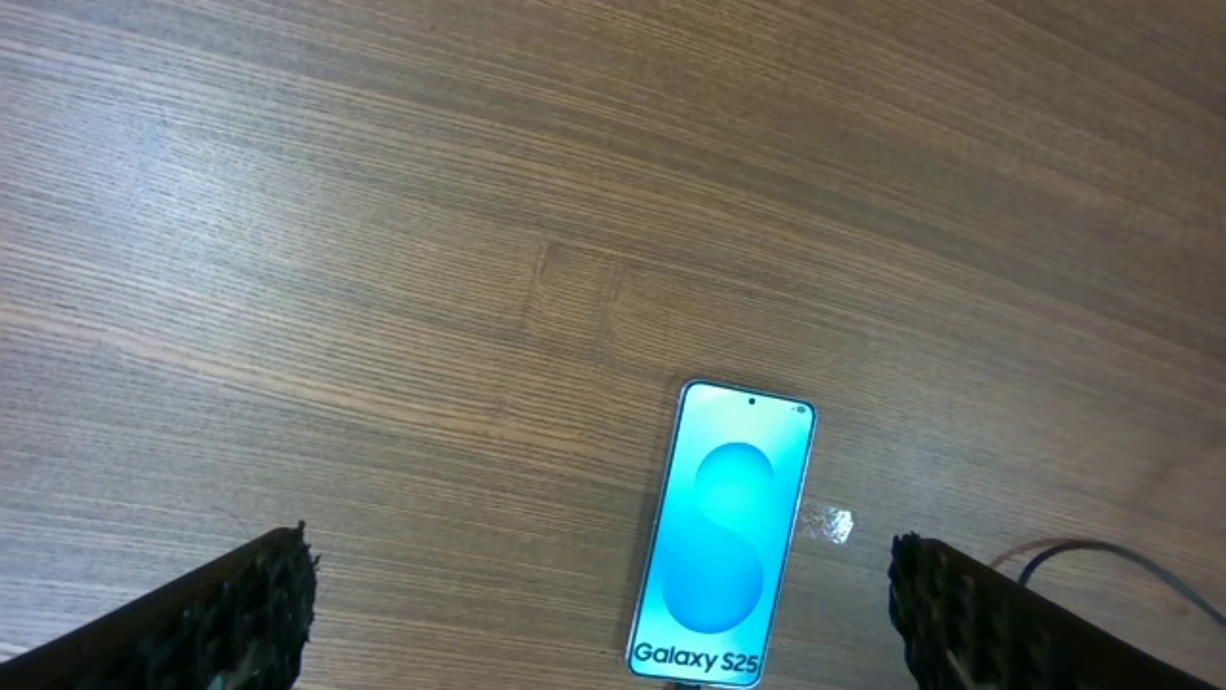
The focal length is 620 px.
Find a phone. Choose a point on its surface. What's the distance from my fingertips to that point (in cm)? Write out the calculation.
Where the fingertips would meet: at (608, 566), depth ≈ 9.5 cm
Phone: at (742, 434), depth ≈ 30.1 cm
Forward = object depth - fingertip depth = 30.1 - 9.5 = 20.6 cm
Right of the fingertips ≈ 6.3 cm
Down from the fingertips ≈ 0.9 cm
Total distance = sqrt(forward^2 + right^2 + down^2) = sqrt(20.6^2 + 6.3^2 + 0.9^2) = 21.6 cm
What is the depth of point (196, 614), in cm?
7.1
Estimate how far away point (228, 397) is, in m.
0.265
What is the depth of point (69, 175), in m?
0.251
